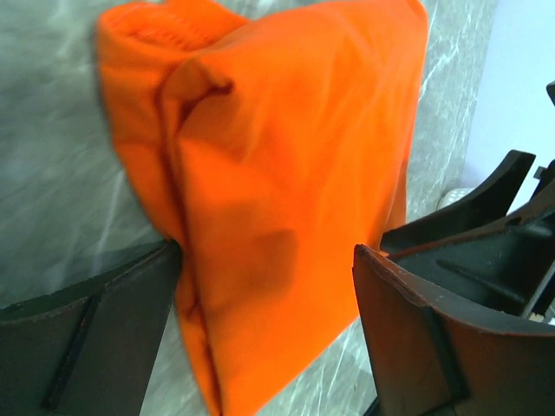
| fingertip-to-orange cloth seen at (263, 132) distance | 51mm |
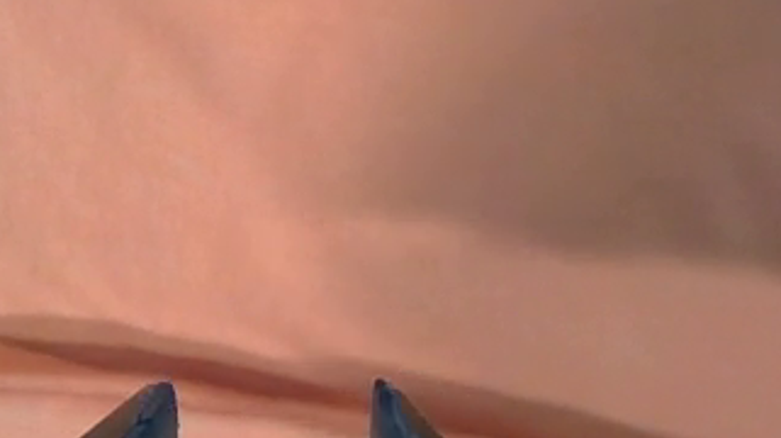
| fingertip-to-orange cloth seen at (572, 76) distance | 74mm |
